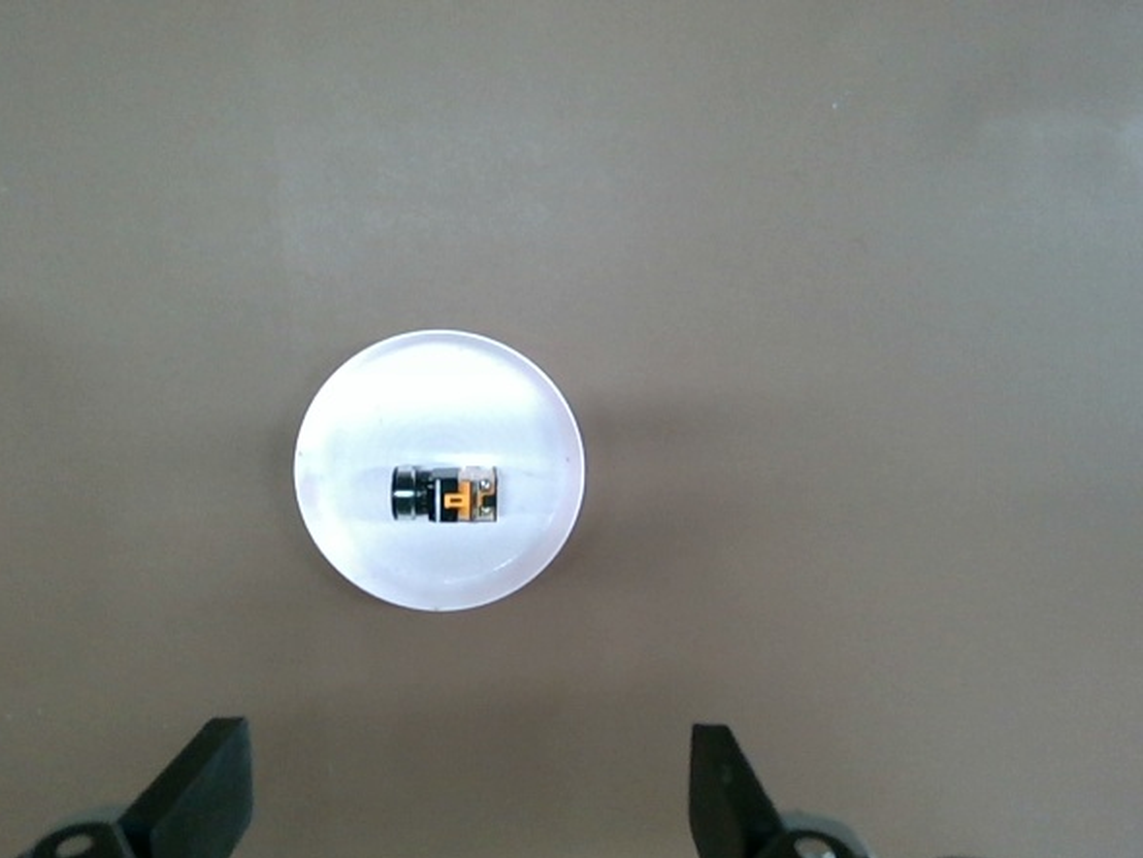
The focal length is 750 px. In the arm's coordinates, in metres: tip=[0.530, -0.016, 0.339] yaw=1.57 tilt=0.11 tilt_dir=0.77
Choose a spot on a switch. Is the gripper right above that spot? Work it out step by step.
Switch: at (445, 495)
Going straight down, the gripper lands at: (464, 460)
Gap right in the picture ≈ -0.013 m
Gap up in the picture ≈ -0.016 m
Picture right, in the arm's axes = (cos(yaw), sin(yaw)) = (cos(1.57), sin(1.57)) = (0.001, 1.000)
Picture up, in the arm's axes = (-sin(yaw), cos(yaw)) = (-1.000, 0.001)
Move = gap right * picture right + gap up * picture up = -0.013 * (0.001, 1.000) + (-0.016) * (-1.000, 0.001) = (0.016, -0.013) m
Target = tip + move = (0.530, -0.016) + (0.016, -0.013) = (0.546, -0.029) m
Length of the move = sqrt(0.016^2 + (-0.013)^2) = 0.021 m
Lined up (within 0.02 m)? 0.021 >= 0.02, so no
